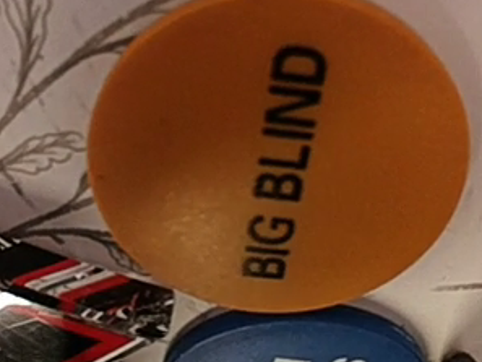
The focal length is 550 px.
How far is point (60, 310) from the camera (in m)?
0.070
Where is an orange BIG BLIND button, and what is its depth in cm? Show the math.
Position in the image: (278, 132)
Edge pixels: (90, 147), (468, 147)
Apparent span = 468 - 90 = 378 px
Actual span: about 4.7 cm
Distance from the camera = focal length * actual span / apparent span = 550 * 4.7 / 378 = 6.8 cm
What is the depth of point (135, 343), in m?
0.074
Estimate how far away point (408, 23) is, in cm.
6.2
